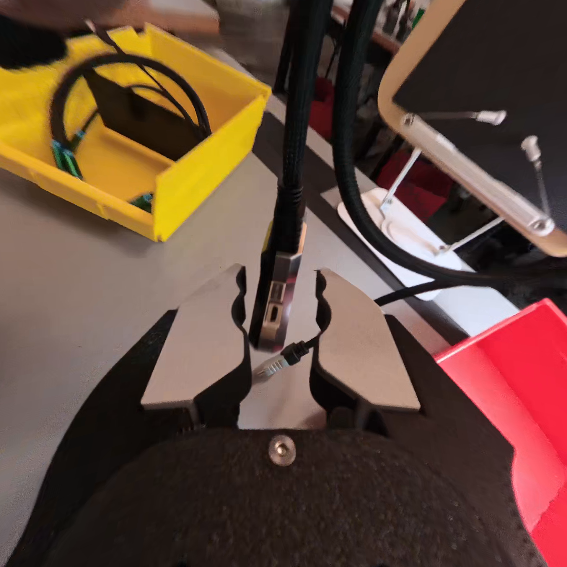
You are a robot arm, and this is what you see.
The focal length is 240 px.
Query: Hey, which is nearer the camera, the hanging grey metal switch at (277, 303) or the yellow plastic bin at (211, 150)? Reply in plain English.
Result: The nearer one is the hanging grey metal switch.
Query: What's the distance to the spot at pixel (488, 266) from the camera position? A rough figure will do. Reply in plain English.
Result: Roughly 1640 mm from the viewpoint.
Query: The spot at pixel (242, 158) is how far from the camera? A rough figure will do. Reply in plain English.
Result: I'd say 423 mm.
